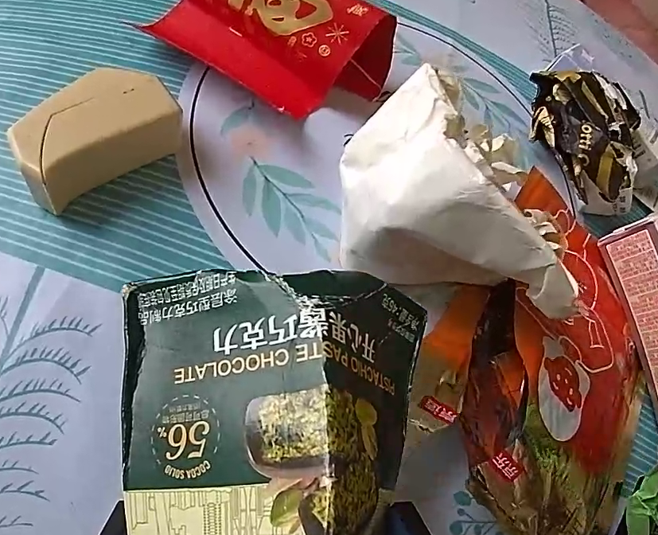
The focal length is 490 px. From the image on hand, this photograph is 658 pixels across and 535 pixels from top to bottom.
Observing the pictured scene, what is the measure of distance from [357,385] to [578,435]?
0.14 m

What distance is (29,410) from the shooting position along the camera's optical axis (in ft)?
0.48

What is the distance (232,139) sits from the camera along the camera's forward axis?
21.4 centimetres

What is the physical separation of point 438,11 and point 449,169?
234 mm

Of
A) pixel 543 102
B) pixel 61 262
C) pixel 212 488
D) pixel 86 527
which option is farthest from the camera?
pixel 543 102

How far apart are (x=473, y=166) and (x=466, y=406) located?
0.09 meters

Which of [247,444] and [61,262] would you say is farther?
[61,262]

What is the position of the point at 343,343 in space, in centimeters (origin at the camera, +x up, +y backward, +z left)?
(-1.4, -9.1, -0.3)

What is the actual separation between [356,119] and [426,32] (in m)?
0.11

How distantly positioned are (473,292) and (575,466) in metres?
0.09

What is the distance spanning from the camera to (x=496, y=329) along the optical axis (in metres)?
0.18

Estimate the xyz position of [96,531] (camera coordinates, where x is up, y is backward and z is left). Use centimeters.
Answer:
(-8.7, -13.6, 7.9)

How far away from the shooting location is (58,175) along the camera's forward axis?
16.6 centimetres

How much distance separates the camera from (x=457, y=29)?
0.31 metres

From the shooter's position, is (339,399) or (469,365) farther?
(469,365)

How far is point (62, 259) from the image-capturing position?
172mm

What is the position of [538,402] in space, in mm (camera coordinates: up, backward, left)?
(-48, -177, -84)

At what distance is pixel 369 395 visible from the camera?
9.5 cm

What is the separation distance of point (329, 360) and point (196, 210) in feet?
0.42

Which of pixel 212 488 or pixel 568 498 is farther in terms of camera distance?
pixel 568 498

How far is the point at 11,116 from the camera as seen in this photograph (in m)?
0.19

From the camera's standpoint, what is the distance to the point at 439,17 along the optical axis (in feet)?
1.01

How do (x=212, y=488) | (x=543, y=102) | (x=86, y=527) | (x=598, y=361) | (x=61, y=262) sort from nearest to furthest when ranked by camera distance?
(x=212, y=488) < (x=86, y=527) < (x=61, y=262) < (x=598, y=361) < (x=543, y=102)
